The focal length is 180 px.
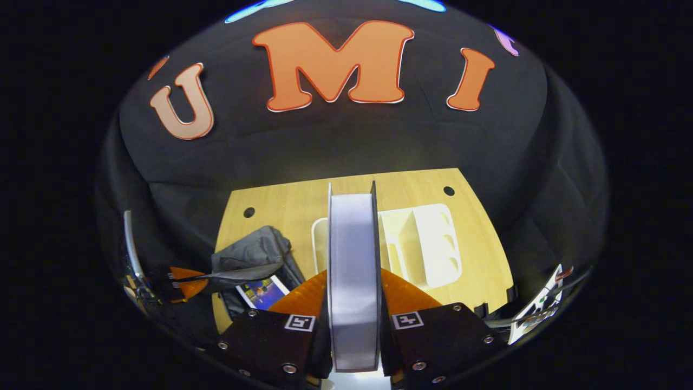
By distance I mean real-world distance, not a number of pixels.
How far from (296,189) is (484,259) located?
0.812 m

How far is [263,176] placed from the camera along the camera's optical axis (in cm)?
63.1

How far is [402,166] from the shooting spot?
0.677 metres

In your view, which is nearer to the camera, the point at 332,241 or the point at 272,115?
the point at 332,241

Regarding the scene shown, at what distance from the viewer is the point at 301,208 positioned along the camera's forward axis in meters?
0.649

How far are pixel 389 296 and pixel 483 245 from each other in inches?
24.57

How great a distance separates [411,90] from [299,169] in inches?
19.50

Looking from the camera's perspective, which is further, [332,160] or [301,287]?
[332,160]

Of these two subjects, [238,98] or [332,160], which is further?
[332,160]

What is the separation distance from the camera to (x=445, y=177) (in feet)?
2.285

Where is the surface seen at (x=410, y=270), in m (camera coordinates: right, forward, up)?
(0.182, 0.446, -0.237)

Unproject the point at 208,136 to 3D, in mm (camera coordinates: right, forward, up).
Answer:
(-441, 375, 224)

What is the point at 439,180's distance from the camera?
2.265ft

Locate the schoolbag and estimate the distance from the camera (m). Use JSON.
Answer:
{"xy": [254, 257], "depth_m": 0.423}

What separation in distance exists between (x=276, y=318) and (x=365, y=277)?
0.071 metres

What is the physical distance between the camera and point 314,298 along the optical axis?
0.308 feet

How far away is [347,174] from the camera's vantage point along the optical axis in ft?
2.280

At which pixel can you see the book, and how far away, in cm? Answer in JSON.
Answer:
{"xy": [353, 281], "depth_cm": 11.1}

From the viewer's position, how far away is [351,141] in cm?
52.7
